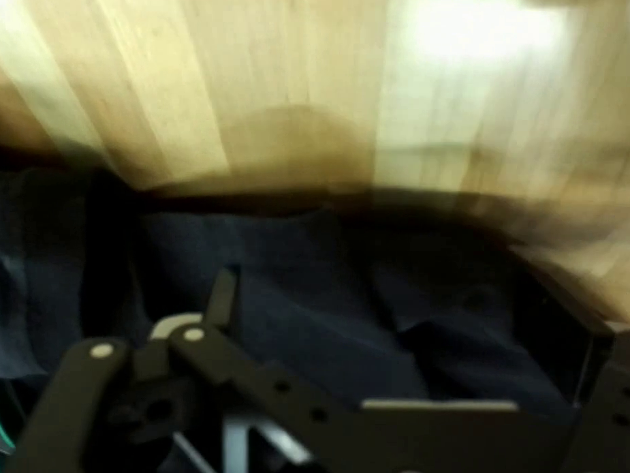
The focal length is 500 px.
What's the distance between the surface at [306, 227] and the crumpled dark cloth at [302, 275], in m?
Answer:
0.017 metres
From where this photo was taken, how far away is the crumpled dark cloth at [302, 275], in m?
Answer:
0.165 metres
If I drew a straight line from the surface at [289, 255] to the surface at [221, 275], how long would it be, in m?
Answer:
0.028 metres
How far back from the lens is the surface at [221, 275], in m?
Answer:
0.144 metres
